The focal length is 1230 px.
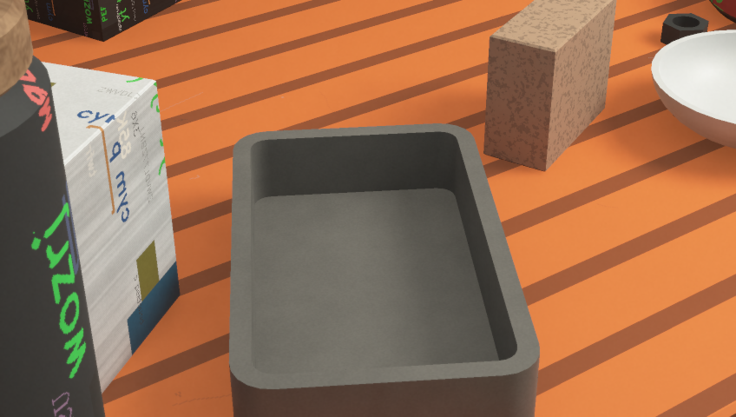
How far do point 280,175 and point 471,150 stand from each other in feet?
0.24

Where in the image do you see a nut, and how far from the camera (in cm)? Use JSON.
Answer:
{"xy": [682, 27], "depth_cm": 57.7}

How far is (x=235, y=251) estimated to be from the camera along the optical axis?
1.289 feet

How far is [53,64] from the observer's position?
383mm

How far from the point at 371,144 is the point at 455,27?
0.537 feet

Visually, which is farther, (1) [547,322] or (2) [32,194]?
(1) [547,322]

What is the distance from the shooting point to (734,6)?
59.6 cm

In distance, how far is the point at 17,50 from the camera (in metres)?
0.25

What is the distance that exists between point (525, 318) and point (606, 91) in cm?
19.0

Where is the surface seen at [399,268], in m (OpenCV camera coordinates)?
(0.011, 0.021, 0.427)

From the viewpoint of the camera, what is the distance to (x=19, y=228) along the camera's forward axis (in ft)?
0.84

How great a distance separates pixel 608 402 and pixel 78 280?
0.17m

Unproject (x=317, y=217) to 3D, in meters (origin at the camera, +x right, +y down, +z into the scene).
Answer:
(-0.019, 0.003, 0.455)

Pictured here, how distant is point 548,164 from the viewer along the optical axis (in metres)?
0.49

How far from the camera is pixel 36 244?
0.858 feet

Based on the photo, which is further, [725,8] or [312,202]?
[725,8]

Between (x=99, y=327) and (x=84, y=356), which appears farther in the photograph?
(x=99, y=327)

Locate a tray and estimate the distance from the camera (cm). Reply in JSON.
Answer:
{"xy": [373, 279], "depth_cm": 42.2}

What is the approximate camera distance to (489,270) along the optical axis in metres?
0.39
